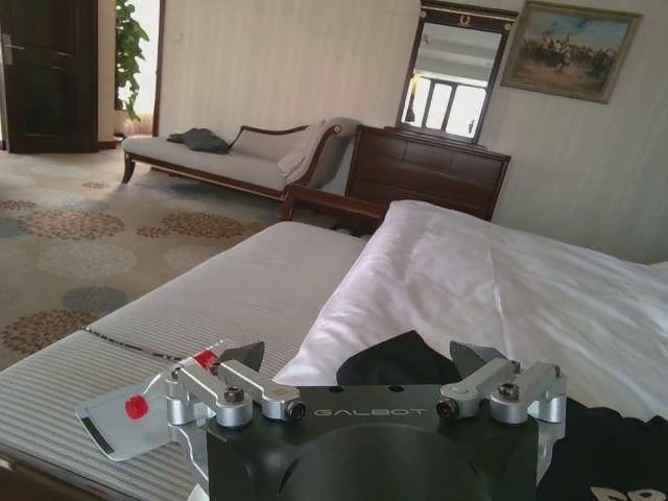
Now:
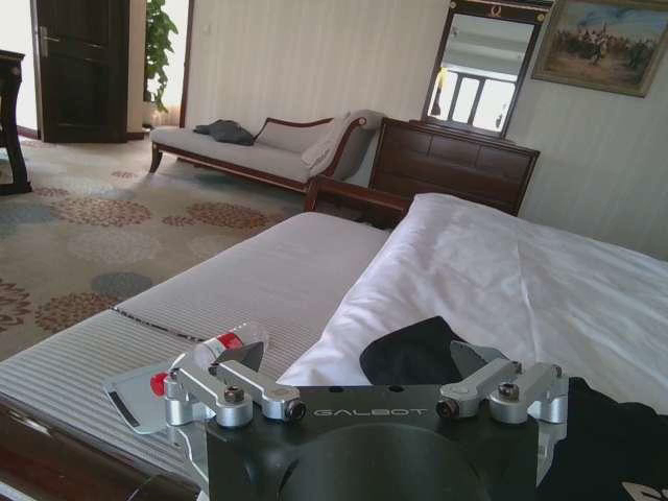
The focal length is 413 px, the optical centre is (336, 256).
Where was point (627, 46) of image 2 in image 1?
[590, 54]
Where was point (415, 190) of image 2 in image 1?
[391, 197]
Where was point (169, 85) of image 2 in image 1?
[141, 93]
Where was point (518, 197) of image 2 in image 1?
[491, 202]
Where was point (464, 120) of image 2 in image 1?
[438, 126]
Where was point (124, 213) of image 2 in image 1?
[97, 225]
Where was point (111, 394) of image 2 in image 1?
[83, 419]
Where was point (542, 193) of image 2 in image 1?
[514, 197]
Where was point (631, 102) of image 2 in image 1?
[595, 108]
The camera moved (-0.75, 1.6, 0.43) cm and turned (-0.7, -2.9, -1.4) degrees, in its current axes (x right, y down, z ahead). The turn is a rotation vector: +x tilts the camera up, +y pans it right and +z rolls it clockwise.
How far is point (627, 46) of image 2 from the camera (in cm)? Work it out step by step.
Same point in image 1: (590, 54)
Lens distortion: small
Corrected for the turn = (590, 54) rotated by (0.7, 2.9, 1.4) degrees = (627, 48)
Disparity in y = 48 - 46 = 2 px, too small to triangulate
Depth ~ 293.0 cm
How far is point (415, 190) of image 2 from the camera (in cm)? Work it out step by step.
Same point in image 1: (391, 197)
Lens distortion: small
Corrected for the turn = (391, 197) rotated by (0.7, 2.9, 1.4) degrees = (414, 193)
Disparity in y = 193 - 190 = 3 px, too small to triangulate
Depth ~ 323.2 cm
